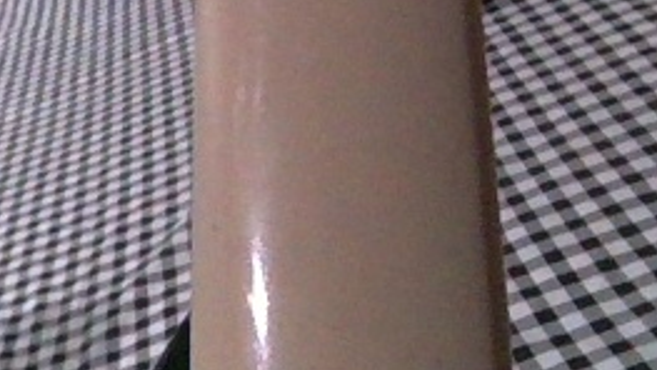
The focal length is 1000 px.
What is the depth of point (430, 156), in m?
0.075
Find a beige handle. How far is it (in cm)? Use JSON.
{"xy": [340, 3], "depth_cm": 7.9}
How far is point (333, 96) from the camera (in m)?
0.077
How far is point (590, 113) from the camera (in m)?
0.656
